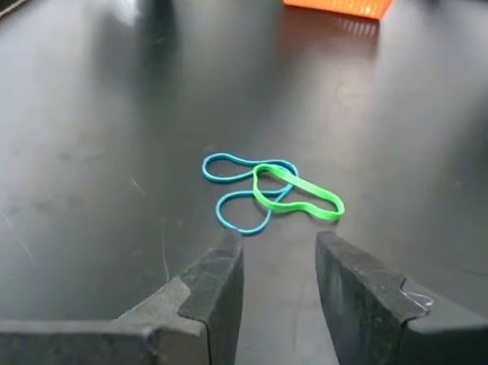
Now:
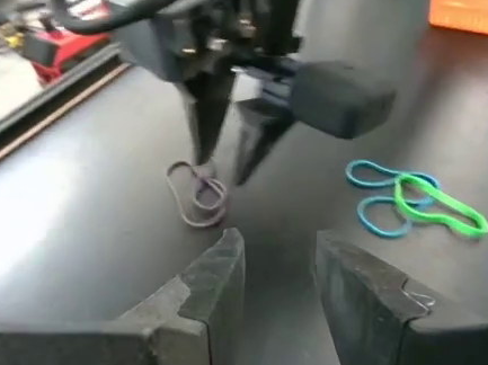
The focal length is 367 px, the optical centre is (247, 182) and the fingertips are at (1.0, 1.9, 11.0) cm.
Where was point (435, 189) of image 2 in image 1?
[293, 176]
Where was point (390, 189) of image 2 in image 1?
[248, 182]
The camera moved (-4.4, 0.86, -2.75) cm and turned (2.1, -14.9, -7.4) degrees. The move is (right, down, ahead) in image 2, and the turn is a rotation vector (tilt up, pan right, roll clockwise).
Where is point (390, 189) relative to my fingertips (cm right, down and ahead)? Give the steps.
In image 1: (248, 182)
Lens distortion: small
With the camera's turn undone = (248, 182) rotated by (-2.1, 14.9, 7.4) degrees = (345, 202)
Parallax in x = 345 - 390 = -45 px
Pixels from centre = 345 - 247 = 98 px
Depth = (focal length · move right - pixels from centre · move ahead) / parallax = (367 · (-4.4) - 98 · (-2.75)) / (-45) = (-1614.8 - (-269.5)) / (-45) = -1345.3 / (-45) = 29.9 cm
Right of the camera = (x - centre x) · depth / focal length = (390 - 247) · 29.9 / 367 = 11.7 cm
Down from the camera = (y - centre y) · depth / focal length = (189 - 182) · 29.9 / 367 = 0.6 cm
From the fingertips = (right, down, depth) - fingertips = (11.7, 0.6, 29.9) - (1.0, 1.9, 11.0) = (10.7, -1.3, 18.9) cm
If I closed now, would that point be between the fingertips? no
